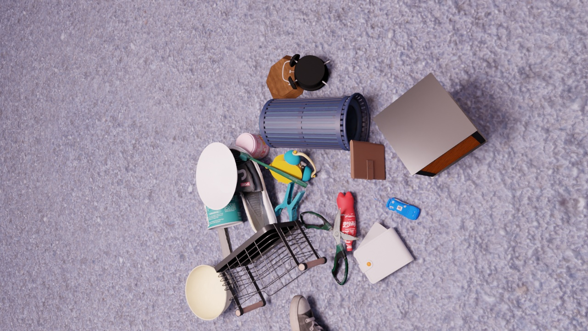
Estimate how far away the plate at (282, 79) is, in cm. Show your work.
Opposite edges: (281, 58), (295, 98)
Real size ≈ 11.5 cm
Apparent size = √((295 − 281)² + (98 − 58)²) = 42 px
Focal length ≈ 420 px
Depth = focal length × real size / apparent size = 420 × 11.5 / 42 = 115.0 cm
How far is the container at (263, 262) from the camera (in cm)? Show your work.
Opposite edges: (229, 290), (307, 236)
Real size ≈ 23.6 cm
Apparent size = √((307 − 229)² + (290 − 236)²) = 95 px
Depth = focal length × real size / apparent size = 420 × 23.6 / 95 = 104.3 cm
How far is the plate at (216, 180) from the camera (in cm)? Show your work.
Opposite edges: (216, 142), (216, 209)
Real size ≈ 17.7 cm
Apparent size = 209 − 142 = 67 px
Depth = focal length × real size / apparent size = 420 × 17.7 / 67 = 111.0 cm
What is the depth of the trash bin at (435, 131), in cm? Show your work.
Opposite edges: (400, 95), (452, 164)
Real size ≈ 17.8 cm
Apparent size = √((452 − 400)² + (164 − 95)²) = 86 px
Depth = focal length × real size / apparent size = 420 × 17.8 / 86 = 86.9 cm
